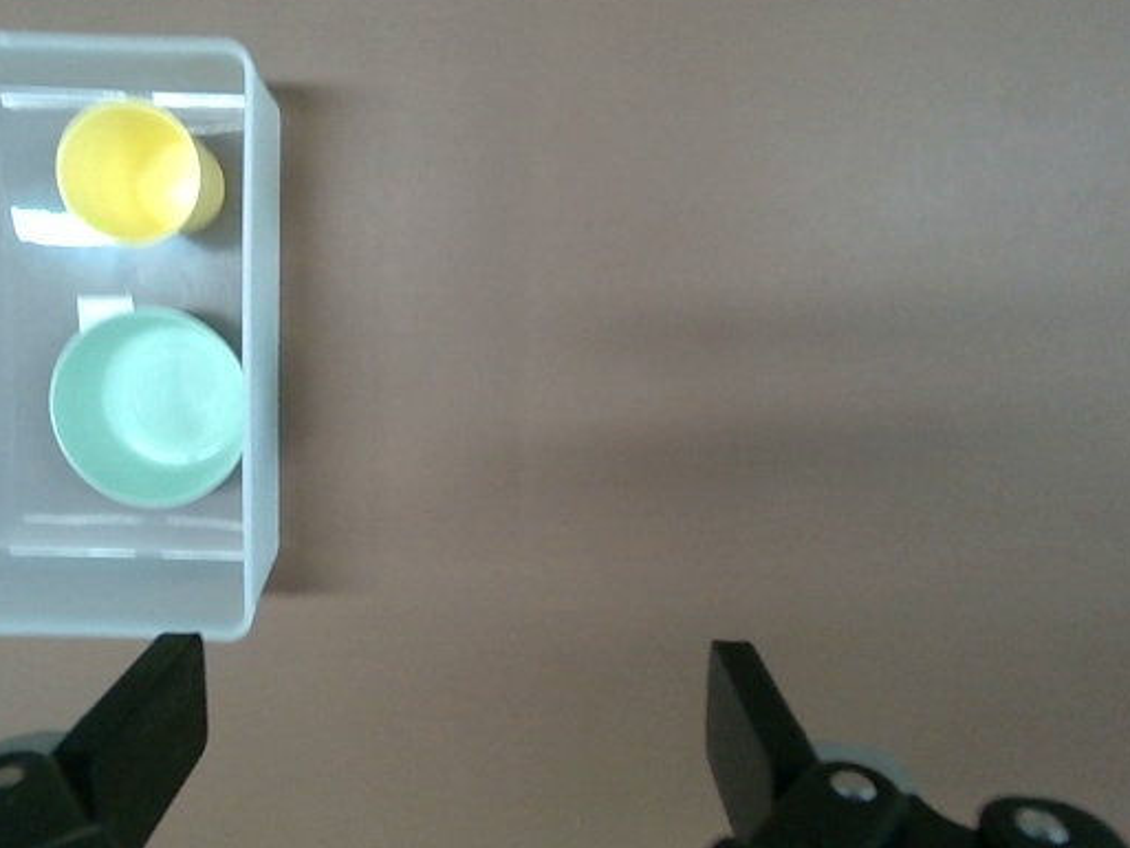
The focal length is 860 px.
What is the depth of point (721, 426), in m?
0.567
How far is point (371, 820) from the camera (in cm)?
58.8
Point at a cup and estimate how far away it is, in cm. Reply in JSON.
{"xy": [131, 170], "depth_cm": 51.6}
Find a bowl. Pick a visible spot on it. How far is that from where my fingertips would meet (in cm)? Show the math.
Where the fingertips would meet: pixel (459, 686), depth ≈ 16.4 cm
Bowl: pixel (148, 406), depth ≈ 55.1 cm
Forward = object depth - fingertip depth = 55.1 - 16.4 = 38.7 cm
Right of the fingertips ≈ -22.6 cm
Down from the fingertips ≈ -3.5 cm
Distance = √(forward² + right² + down²) = √(38.7² + (-22.6)² + (-3.5)²) = 45.0 cm
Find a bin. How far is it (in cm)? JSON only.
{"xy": [23, 604], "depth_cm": 49.3}
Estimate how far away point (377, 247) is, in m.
0.547
